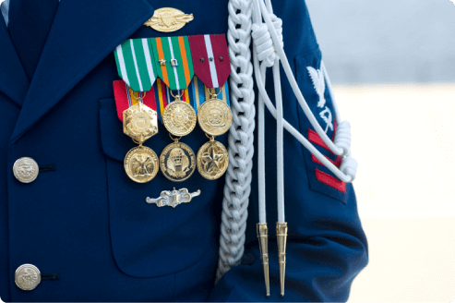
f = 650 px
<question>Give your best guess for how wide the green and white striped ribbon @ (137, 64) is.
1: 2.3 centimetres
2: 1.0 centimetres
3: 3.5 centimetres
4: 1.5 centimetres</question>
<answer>3: 3.5 centimetres</answer>
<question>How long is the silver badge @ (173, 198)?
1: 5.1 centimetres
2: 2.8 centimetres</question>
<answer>1: 5.1 centimetres</answer>
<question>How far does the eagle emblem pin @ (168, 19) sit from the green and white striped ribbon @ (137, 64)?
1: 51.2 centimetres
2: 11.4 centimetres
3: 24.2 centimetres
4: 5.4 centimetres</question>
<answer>4: 5.4 centimetres</answer>
